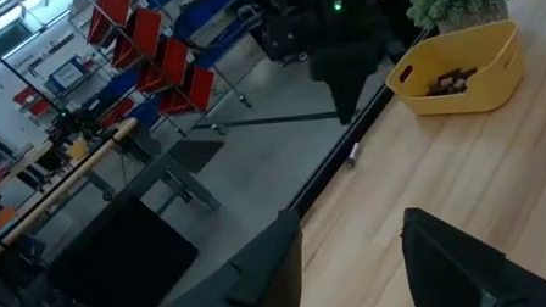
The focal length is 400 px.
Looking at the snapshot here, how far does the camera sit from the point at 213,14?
4702mm

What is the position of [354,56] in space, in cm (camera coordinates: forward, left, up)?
(35.0, -7.3, 8.7)

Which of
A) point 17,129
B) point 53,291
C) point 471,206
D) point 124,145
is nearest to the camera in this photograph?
point 471,206

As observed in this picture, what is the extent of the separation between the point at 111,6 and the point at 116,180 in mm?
1655

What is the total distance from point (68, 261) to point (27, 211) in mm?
435

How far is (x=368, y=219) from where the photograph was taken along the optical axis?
42.8cm

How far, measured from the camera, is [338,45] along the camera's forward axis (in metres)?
0.397

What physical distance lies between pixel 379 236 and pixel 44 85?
5.161 metres

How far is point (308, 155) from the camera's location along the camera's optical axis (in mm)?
2538

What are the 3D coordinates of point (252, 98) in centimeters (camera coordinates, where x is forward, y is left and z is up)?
(443.0, 21.0, 61.2)

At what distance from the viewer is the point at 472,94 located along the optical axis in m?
0.412

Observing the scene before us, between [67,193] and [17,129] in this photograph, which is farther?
[17,129]

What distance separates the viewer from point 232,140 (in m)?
3.759

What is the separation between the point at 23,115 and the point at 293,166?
140.03 inches

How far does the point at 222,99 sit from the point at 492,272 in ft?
14.718

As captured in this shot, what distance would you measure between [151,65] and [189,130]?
1224mm

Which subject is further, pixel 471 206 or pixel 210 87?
pixel 210 87

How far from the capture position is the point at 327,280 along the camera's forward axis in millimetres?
401

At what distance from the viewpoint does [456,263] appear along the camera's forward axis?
6.9 cm

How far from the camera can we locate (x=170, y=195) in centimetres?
329.2

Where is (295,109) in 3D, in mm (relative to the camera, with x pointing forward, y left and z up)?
(3290, -195, 368)

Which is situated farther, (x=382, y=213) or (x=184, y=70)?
(x=184, y=70)

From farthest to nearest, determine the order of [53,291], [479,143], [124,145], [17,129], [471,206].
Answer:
1. [17,129]
2. [124,145]
3. [53,291]
4. [479,143]
5. [471,206]
